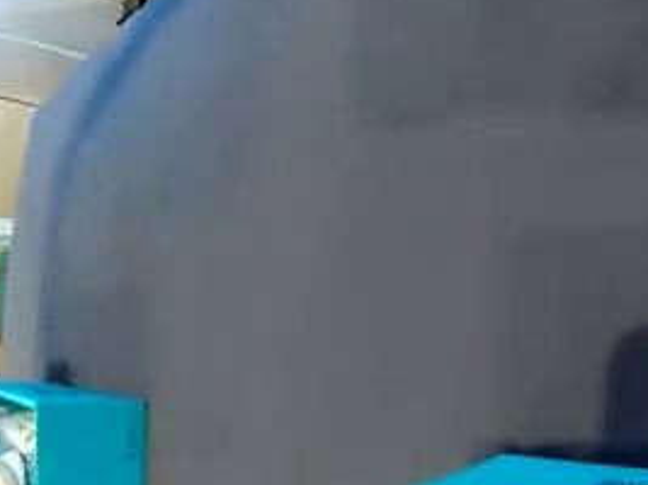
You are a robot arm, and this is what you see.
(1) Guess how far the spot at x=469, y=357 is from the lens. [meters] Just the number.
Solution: 0.326
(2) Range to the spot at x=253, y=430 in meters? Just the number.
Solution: 0.434
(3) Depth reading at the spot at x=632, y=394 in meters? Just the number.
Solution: 0.253
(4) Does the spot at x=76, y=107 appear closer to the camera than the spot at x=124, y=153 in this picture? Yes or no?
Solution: No
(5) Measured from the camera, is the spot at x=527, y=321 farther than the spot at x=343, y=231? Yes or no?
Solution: No
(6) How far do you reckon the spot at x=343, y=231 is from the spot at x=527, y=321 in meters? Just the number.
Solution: 0.169
